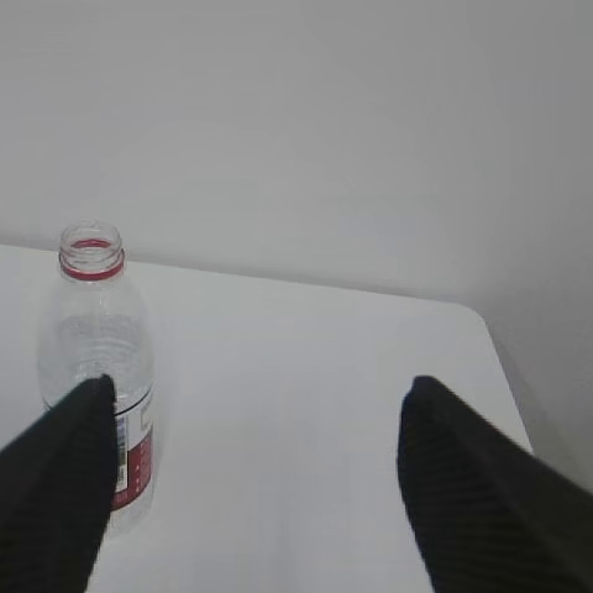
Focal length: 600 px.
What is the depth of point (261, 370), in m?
0.540
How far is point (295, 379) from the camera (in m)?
0.536
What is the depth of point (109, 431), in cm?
10.9
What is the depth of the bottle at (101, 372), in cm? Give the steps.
Physical size: about 6.1 cm
Edges: (37, 374), (153, 371)
Apparent size = sqrt((153 - 37)^2 + (374 - 371)^2) = 116 px
Depth = focal length * physical size / apparent size = 600 * 6.1 / 116 = 31.6 cm
